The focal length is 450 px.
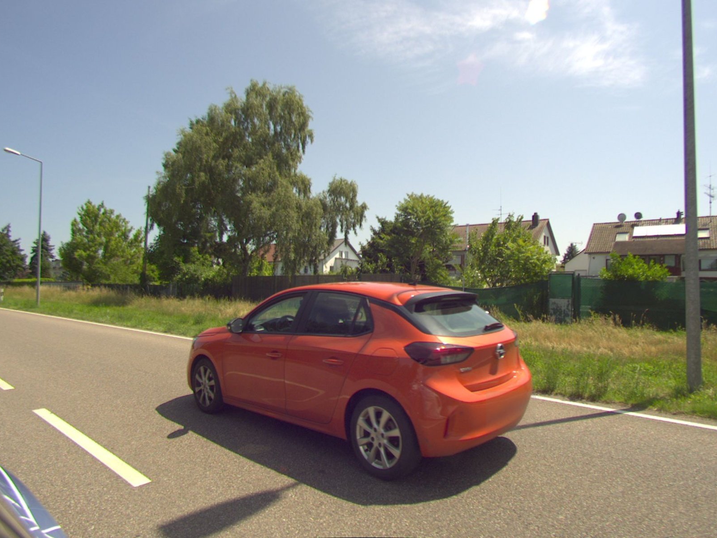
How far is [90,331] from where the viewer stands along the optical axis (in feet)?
48.3

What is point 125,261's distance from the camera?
5540 centimetres

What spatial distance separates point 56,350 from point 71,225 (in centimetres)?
5255

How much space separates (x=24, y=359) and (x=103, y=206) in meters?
50.5

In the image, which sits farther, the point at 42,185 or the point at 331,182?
the point at 331,182

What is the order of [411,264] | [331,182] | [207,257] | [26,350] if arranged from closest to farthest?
[26,350]
[411,264]
[331,182]
[207,257]

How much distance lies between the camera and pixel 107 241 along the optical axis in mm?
52582

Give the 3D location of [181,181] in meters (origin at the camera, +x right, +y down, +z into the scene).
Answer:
(-10.62, -5.10, 27.12)

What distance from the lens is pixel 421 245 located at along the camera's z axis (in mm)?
23399

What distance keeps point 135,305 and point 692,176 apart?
1016 inches

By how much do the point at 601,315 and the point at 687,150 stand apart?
447 inches

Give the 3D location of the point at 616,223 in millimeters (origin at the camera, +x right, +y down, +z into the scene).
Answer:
(29351, -5041, 50038)

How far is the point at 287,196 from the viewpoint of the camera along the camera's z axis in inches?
1042

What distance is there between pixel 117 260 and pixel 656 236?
193ft

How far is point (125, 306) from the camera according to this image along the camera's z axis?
2593 cm

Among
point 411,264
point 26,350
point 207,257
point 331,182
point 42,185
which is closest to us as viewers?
point 26,350

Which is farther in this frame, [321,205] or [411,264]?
[321,205]

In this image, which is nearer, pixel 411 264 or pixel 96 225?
pixel 411 264

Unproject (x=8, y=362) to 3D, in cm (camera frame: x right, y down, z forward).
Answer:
(-662, 171, 864)

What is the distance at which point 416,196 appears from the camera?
21.7 meters

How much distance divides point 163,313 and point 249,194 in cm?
1072

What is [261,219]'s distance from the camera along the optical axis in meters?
25.3

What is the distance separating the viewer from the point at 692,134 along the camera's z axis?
5477mm
